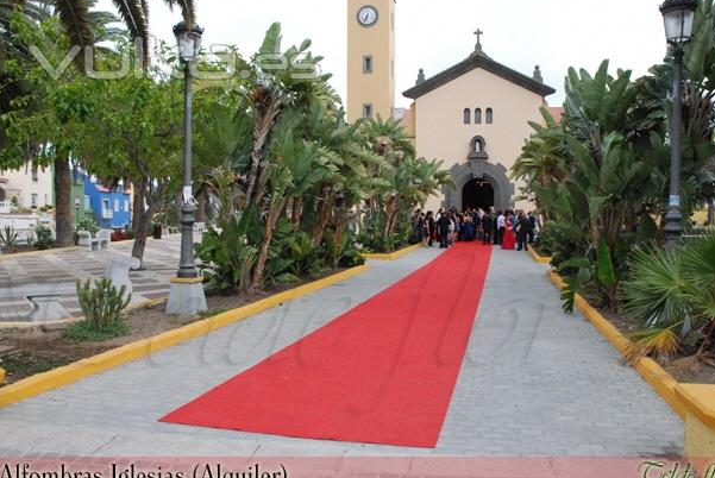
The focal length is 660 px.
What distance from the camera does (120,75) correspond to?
13.5 metres

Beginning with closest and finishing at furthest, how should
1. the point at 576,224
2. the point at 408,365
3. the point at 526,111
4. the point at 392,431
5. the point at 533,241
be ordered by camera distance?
the point at 392,431 < the point at 408,365 < the point at 576,224 < the point at 533,241 < the point at 526,111

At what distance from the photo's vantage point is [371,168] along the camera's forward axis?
22.1m

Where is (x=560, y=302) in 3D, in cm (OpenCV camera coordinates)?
(354, 111, 1151)

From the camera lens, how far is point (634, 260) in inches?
348

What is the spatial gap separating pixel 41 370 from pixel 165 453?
258 centimetres

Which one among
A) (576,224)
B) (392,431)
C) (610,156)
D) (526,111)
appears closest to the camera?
(392,431)

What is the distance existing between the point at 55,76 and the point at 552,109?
40.1 meters

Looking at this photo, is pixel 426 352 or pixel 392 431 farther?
pixel 426 352

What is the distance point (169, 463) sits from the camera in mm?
4279

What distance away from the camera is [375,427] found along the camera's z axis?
498cm

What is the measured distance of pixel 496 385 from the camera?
20.3 ft

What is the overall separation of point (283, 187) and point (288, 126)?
135 centimetres

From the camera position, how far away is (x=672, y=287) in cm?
638

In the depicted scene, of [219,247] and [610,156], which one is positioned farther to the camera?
[219,247]

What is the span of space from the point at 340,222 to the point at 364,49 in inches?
1158

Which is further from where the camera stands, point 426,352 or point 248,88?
point 248,88

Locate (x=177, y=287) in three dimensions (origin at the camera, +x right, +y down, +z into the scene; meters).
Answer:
(-2.59, 0.70, 9.56)

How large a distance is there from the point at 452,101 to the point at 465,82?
1406 mm

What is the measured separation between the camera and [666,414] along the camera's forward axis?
5.32 metres

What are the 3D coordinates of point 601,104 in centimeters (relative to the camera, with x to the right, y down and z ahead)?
(366, -203, 991)

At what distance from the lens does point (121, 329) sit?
8.15 metres

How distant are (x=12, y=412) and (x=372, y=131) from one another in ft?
67.6
